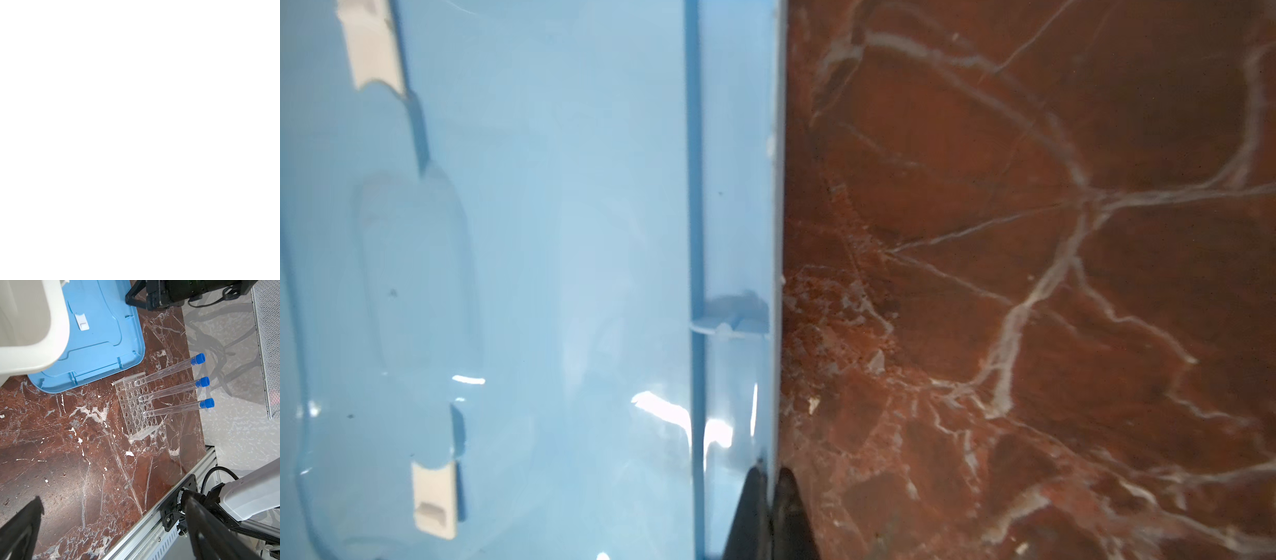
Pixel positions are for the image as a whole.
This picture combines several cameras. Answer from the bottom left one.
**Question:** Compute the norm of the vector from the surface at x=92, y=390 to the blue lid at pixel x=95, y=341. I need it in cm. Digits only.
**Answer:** 9.3

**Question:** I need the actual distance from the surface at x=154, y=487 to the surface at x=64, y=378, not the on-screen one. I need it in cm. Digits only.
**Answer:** 33.9

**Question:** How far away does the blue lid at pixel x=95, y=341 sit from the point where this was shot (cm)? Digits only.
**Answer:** 30.7

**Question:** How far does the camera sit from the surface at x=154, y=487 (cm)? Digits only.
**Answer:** 43.2

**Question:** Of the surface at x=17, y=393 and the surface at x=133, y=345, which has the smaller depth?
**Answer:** surface at x=17, y=393

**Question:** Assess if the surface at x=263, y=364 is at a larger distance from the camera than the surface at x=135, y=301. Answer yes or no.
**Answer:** yes

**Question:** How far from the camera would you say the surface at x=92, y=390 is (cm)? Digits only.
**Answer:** 30.8

